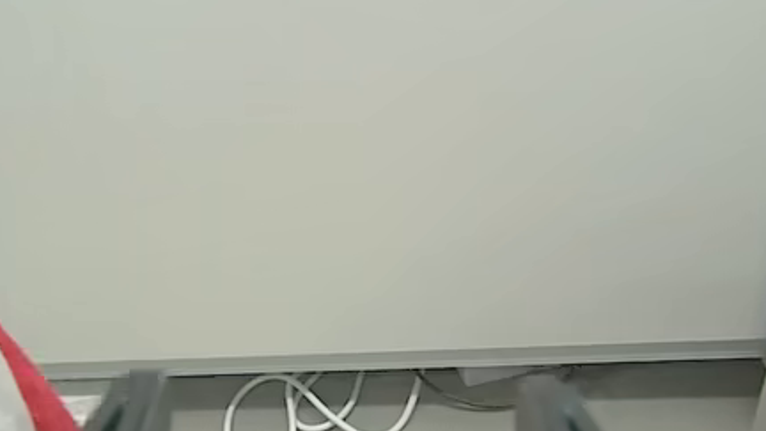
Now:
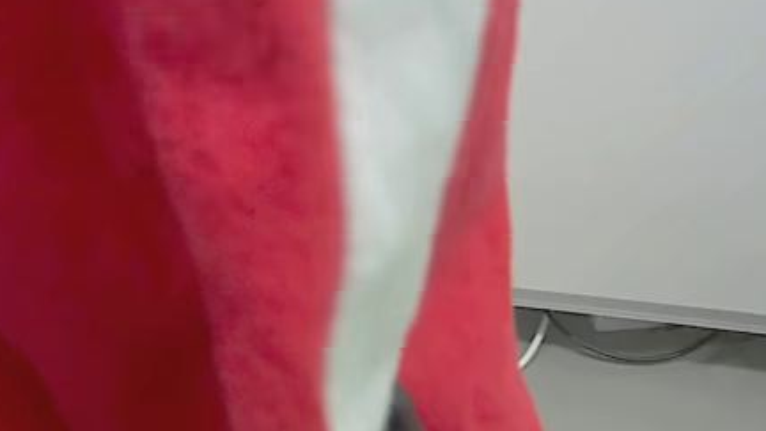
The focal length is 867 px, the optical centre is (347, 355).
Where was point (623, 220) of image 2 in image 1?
[464, 274]
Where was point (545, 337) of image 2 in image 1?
[419, 398]
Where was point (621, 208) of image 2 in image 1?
[460, 263]
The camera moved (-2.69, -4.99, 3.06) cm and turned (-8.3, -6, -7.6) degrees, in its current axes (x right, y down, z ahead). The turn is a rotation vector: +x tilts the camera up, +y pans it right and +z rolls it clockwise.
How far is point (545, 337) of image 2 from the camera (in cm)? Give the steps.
In image 1: (419, 398)
Lens distortion: small
Corrected for the turn = (419, 398) rotated by (8.3, 6, 7.6) degrees = (514, 288)
Shift in y = 288 - 337 = -49 px
Pixels from centre = 288 - 355 = -67 px
Depth = (focal length * move down - pixels from centre * move ahead) / shift = (867 * (-4.99) - (-67) * 3.06) / (-49) = (-4326.33 - (-205.02)) / (-49) = -4121.31 / (-49) = 84.1 cm
